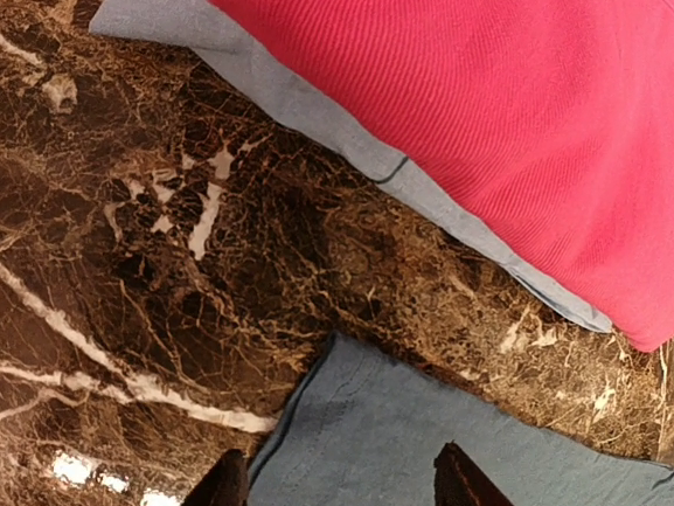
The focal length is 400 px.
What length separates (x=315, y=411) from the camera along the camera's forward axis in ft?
0.468

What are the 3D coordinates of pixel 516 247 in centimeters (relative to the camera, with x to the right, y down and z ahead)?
(6.0, -0.2, 12.5)

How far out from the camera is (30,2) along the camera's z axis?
103 mm

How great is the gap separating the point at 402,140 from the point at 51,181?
115mm

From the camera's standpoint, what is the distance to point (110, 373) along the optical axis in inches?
4.70

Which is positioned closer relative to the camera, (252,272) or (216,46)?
(216,46)

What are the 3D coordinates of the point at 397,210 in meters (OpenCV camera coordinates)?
(0.024, -0.017, 0.157)

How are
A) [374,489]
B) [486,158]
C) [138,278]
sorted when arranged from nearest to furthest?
[486,158] < [138,278] < [374,489]

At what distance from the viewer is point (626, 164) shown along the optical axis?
133 mm

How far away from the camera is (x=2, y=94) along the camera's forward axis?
102 millimetres

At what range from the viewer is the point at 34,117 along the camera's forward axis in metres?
0.108

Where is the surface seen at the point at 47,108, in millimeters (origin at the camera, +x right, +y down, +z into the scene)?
(-102, -51, 110)

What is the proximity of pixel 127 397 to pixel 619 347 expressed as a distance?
284 mm

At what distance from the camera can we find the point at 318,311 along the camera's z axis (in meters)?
0.146

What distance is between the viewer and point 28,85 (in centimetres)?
10.6

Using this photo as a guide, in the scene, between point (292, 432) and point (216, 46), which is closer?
point (216, 46)

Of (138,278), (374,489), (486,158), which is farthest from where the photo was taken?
(374,489)

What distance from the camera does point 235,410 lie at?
0.135m

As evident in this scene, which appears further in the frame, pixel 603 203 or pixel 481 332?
pixel 481 332

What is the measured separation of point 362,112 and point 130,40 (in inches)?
3.85

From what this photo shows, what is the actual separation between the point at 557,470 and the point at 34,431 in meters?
0.276

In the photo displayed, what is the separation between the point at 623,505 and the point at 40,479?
16.57 inches

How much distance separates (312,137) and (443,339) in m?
0.100
